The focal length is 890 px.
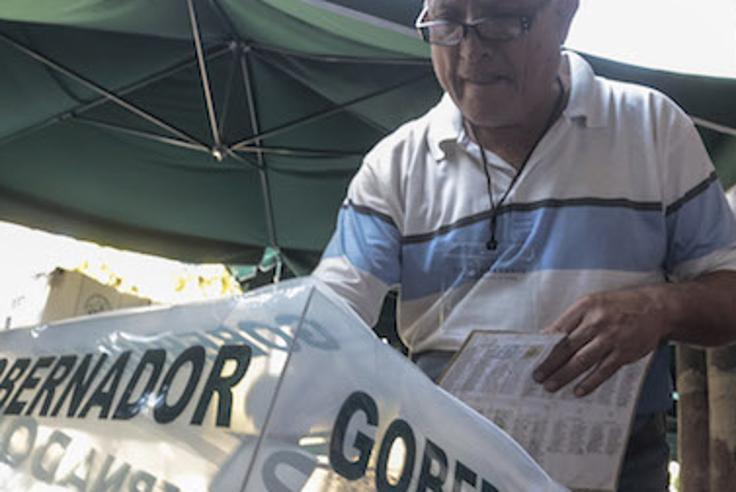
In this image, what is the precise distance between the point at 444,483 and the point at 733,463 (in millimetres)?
2326

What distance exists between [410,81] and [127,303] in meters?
1.95

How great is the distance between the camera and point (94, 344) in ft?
2.39

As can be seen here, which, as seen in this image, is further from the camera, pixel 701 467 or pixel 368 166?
pixel 701 467

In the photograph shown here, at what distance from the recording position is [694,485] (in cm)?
309

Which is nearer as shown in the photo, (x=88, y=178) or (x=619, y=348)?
(x=619, y=348)

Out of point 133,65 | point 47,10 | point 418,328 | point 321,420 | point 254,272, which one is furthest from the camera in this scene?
point 254,272

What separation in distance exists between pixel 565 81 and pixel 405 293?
1.49 ft

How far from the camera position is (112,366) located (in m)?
0.70

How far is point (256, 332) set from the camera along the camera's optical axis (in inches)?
25.5

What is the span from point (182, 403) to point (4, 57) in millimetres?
3454

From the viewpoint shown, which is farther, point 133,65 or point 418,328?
point 133,65

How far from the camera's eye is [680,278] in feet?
4.33

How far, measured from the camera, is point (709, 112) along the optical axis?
2798mm

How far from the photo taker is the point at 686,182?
1.33 metres

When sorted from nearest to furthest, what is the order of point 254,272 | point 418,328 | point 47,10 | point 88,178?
point 418,328
point 47,10
point 88,178
point 254,272

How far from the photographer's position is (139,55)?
3.81 metres

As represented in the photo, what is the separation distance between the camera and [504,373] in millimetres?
1100

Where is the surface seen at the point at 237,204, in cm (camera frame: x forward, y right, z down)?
(491, -73, -24)

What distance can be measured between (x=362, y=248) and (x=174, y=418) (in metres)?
0.72

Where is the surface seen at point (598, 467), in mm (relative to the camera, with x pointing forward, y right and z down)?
(1079, 270, 262)

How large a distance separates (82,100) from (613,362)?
3.49 metres

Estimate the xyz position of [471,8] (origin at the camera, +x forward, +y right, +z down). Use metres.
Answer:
(1.37, 0.16, -0.36)
